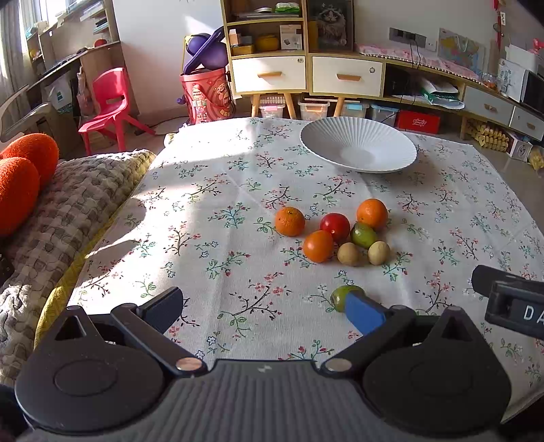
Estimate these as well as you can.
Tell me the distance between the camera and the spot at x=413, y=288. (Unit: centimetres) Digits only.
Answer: 24
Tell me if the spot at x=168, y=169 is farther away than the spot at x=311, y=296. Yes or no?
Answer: Yes.
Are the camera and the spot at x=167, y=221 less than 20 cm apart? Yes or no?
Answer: No.
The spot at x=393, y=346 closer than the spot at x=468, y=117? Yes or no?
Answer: Yes.
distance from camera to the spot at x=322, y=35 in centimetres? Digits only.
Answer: 105
